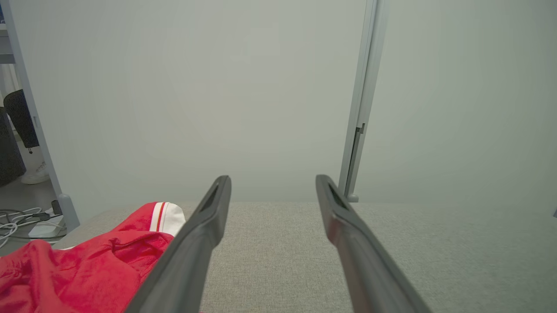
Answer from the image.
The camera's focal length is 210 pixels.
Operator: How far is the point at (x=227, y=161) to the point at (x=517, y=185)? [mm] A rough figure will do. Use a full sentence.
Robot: The actual distance between the point at (x=227, y=161) and the point at (x=517, y=185) is close to 1135 millimeters.
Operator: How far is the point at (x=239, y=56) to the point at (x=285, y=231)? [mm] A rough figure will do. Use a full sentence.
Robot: The actual distance between the point at (x=239, y=56) and the point at (x=285, y=231) is close to 478 millimeters.
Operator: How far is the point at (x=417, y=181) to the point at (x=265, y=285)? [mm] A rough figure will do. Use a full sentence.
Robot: The actual distance between the point at (x=417, y=181) and the point at (x=265, y=285) is close to 742 millimeters.
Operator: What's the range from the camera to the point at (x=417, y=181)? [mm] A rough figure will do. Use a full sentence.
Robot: Along the camera's viewing axis, the point at (x=417, y=181) is 780 millimeters out.
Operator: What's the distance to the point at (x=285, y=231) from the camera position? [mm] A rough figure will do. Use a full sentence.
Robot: From the lens, the point at (x=285, y=231) is about 365 millimeters away.
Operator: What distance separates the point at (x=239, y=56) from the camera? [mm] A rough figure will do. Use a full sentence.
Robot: Seen from the camera, the point at (x=239, y=56) lies at a depth of 598 millimeters.
